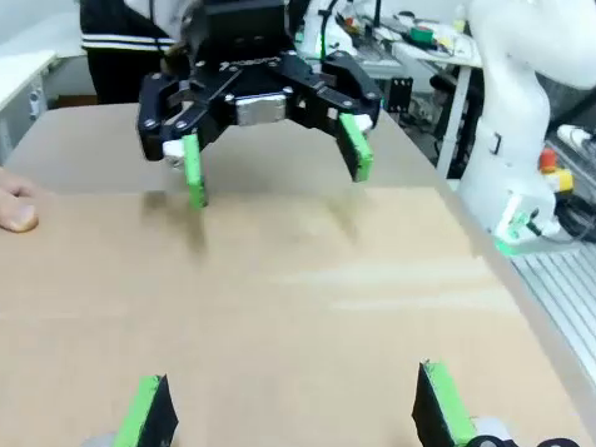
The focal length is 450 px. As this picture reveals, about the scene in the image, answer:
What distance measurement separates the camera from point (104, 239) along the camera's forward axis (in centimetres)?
25.4

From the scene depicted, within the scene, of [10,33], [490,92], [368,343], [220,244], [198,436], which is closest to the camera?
[198,436]

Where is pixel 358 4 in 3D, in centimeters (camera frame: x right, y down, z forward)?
(34.3, -117.8, 224.9)

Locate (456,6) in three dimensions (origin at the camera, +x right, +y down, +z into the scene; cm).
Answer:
(111.8, -149.8, 278.9)

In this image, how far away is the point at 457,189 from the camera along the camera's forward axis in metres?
0.769

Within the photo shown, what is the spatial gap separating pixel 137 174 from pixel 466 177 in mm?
528

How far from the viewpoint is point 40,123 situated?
0.642m

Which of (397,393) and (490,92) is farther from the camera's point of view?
(490,92)

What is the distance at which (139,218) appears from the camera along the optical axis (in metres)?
0.275

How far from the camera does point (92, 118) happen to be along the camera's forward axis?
0.658 m

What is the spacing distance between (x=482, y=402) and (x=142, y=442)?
0.152 meters

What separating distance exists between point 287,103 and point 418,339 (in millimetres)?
166

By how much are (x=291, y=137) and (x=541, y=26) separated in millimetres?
395

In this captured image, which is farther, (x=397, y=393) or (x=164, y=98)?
(x=164, y=98)

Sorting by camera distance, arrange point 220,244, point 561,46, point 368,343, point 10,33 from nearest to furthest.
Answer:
point 368,343 < point 220,244 < point 561,46 < point 10,33

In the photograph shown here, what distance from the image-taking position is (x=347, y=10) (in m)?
2.094

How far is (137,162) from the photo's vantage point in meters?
0.546

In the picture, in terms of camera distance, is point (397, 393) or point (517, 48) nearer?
point (397, 393)

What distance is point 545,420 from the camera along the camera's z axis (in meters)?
0.179

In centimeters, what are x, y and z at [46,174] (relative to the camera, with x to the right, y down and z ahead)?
(-31.3, -6.4, 50.9)

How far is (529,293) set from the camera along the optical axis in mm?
402

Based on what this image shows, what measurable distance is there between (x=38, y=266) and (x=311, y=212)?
17.3cm

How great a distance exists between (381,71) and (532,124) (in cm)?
108.9
